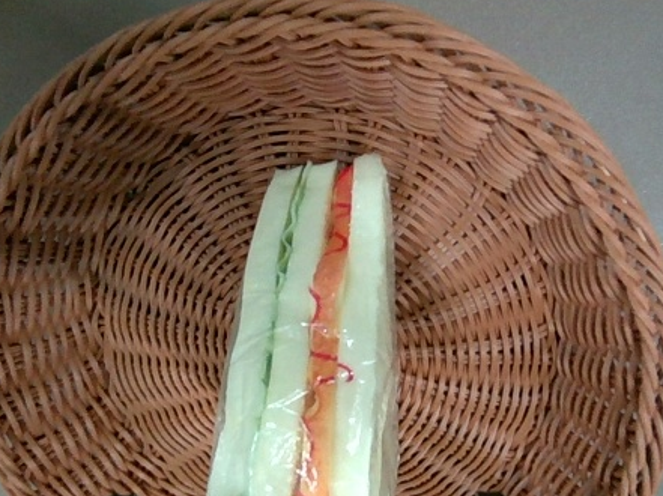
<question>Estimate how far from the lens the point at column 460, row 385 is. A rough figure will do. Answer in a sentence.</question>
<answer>It's roughly 26 centimeters from the lens.</answer>
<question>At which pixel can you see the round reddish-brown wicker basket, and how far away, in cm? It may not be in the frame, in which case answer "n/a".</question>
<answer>column 535, row 283, 24 centimeters</answer>
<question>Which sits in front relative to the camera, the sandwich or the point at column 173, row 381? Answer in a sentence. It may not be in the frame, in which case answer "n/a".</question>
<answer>The sandwich is closer to the camera.</answer>
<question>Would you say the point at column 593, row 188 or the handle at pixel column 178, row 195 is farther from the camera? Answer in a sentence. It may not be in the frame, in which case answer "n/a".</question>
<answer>n/a</answer>
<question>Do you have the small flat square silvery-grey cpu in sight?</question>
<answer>No</answer>
